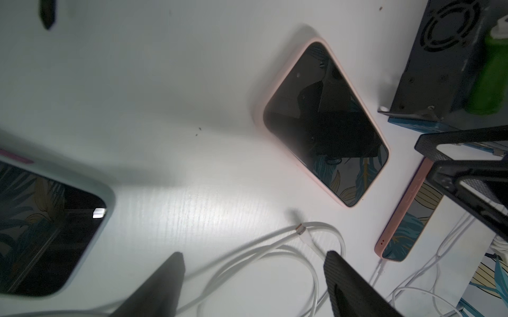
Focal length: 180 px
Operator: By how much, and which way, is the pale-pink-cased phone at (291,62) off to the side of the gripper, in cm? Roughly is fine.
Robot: right by 3 cm
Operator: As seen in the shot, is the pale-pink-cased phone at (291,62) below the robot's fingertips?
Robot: no
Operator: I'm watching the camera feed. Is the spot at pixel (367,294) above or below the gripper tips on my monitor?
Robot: below
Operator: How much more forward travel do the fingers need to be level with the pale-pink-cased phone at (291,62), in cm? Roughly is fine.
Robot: 8 cm
